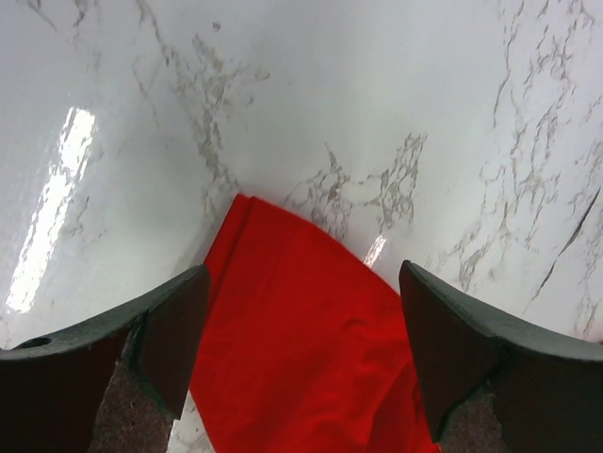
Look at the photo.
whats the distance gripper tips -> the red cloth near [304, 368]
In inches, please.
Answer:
3.2 inches
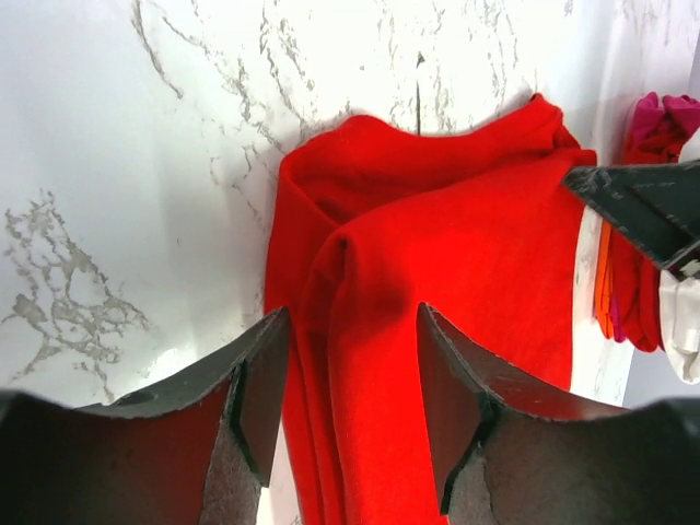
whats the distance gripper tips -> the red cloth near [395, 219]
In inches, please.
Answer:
1.5 inches
